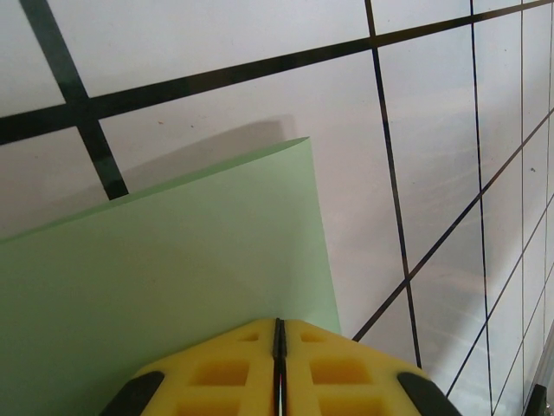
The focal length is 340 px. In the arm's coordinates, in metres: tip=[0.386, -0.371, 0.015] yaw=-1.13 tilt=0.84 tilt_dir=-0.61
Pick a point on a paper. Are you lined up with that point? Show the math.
Paper: pixel (110, 289)
Where the gripper would land if it went straight down: (268, 329)
Gap right in the picture ≈ -0.044 m
Gap up in the picture ≈ 0.022 m
Picture right, in the arm's axes = (cos(yaw), sin(yaw)) = (cos(-1.13), sin(-1.13)) = (0.427, -0.904)
Picture up, in the arm's axes = (-sin(yaw), cos(yaw)) = (0.904, 0.427)
Move = gap right × picture right + gap up × picture up = -0.044 × (0.427, -0.904) + 0.022 × (0.904, 0.427) = (0.001, 0.049) m
Target = tip + move = (0.386, -0.371) + (0.001, 0.049) = (0.387, -0.322) m
Length of the move = √(0.001² + 0.049²) = 0.049 m
Lined up (within 0.02 m)? 0.049 ≥ 0.02, so no
